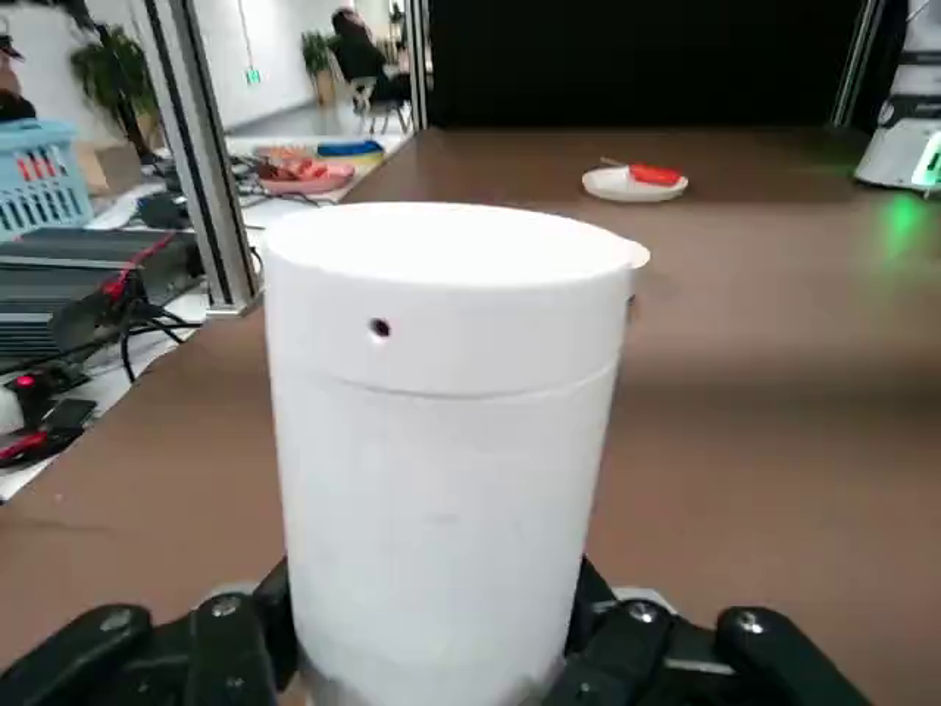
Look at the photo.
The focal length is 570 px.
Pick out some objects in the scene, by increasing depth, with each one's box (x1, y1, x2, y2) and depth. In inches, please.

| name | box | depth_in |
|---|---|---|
| blue plastic basket | [0, 121, 93, 241] | 35.4 |
| white plate | [582, 166, 688, 203] | 40.0 |
| red pepper | [629, 165, 682, 187] | 40.7 |
| cardboard box | [75, 141, 143, 196] | 44.3 |
| pink plate | [260, 163, 356, 194] | 45.4 |
| blue object | [318, 140, 384, 157] | 53.6 |

